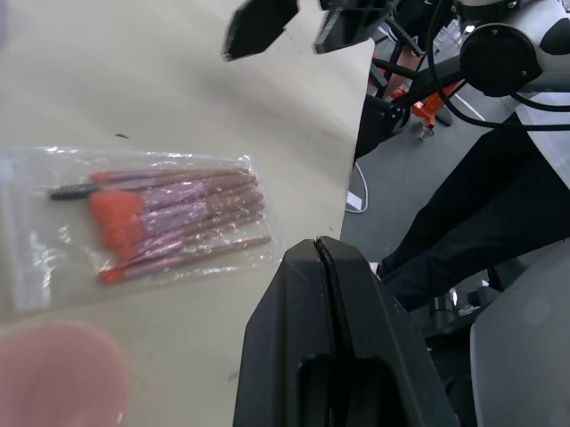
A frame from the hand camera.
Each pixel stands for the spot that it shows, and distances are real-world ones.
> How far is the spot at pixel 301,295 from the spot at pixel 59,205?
6.2 inches
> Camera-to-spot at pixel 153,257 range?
7.1 inches
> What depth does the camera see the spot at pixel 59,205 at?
6.8 inches
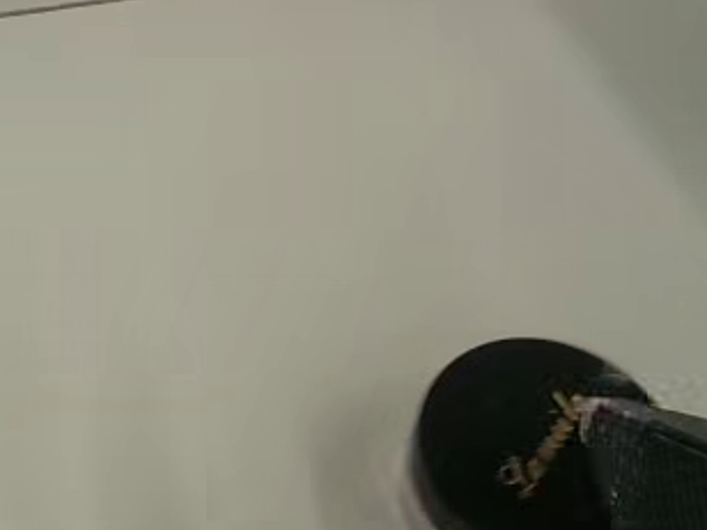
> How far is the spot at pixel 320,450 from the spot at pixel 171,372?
1.7 inches
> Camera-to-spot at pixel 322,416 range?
8.5 inches
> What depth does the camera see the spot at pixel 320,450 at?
8.2 inches
